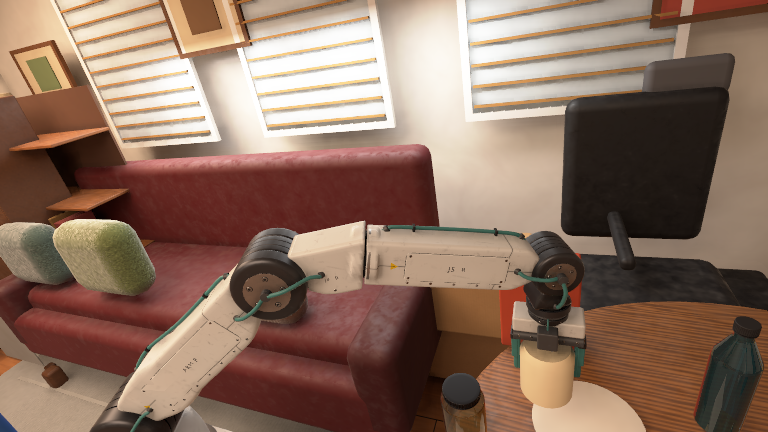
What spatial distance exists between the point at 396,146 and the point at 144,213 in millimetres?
1697

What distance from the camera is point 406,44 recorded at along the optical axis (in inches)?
86.02

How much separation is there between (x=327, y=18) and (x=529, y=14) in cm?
103.8

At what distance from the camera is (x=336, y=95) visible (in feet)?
7.517

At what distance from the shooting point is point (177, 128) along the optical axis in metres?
2.861

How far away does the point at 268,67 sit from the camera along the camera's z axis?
92.93 inches

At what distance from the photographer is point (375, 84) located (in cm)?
217.7

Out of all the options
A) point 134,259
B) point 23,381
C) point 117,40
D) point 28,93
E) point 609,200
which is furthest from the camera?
point 28,93

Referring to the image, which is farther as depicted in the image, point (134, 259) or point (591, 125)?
point (134, 259)

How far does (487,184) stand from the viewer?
2412 millimetres

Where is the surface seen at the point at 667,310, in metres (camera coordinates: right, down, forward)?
(0.756, 0.252, 1.030)

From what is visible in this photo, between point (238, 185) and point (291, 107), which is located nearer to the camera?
point (238, 185)

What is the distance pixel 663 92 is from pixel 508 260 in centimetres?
127.0

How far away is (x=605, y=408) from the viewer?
2.652ft

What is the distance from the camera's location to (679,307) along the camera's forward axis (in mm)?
1032

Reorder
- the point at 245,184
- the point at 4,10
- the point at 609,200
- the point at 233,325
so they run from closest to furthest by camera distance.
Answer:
the point at 233,325
the point at 609,200
the point at 245,184
the point at 4,10

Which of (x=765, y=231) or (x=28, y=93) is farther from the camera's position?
(x=28, y=93)

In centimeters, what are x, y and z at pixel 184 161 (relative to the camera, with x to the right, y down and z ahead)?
(-109.5, -29.9, 211.8)

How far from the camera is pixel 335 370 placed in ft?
4.600

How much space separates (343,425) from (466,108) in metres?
1.595

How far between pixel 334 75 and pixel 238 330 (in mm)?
1913

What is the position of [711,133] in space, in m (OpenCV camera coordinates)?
(1.165, -0.293, 1.373)

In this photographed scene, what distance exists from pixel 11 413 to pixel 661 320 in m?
3.173
